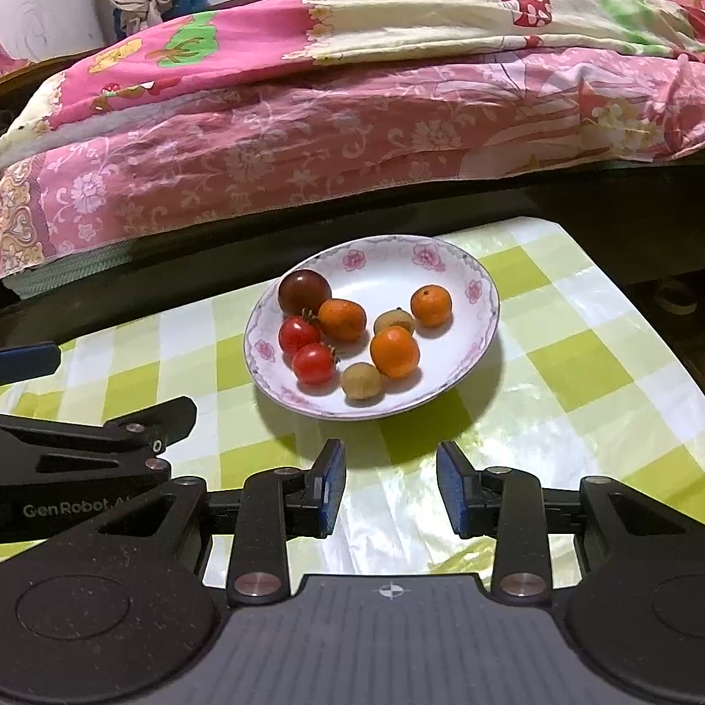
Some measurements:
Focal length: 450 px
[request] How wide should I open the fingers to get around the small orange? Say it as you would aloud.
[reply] three centimetres
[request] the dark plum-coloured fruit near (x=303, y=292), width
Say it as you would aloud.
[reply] four centimetres
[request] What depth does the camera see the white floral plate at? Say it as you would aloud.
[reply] thirty-four centimetres
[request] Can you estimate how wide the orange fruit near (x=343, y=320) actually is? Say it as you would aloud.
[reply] four centimetres
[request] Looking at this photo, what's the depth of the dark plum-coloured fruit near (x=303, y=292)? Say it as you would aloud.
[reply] thirty-three centimetres
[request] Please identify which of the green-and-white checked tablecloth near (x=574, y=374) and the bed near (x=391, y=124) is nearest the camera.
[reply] the green-and-white checked tablecloth
